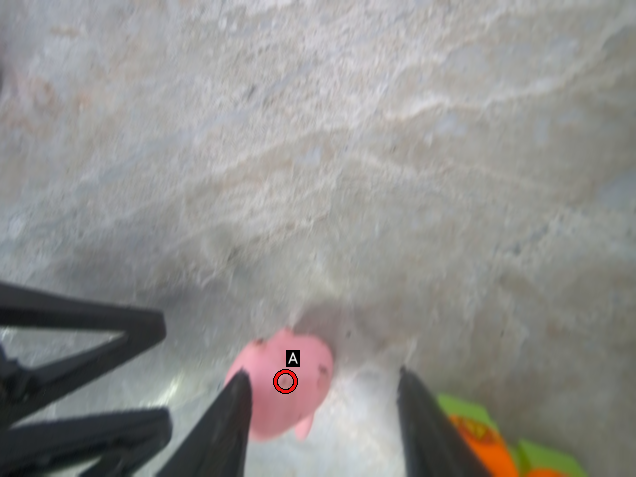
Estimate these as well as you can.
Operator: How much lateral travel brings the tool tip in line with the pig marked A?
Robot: left 1.3 centimetres
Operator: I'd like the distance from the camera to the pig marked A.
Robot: 10.6 centimetres
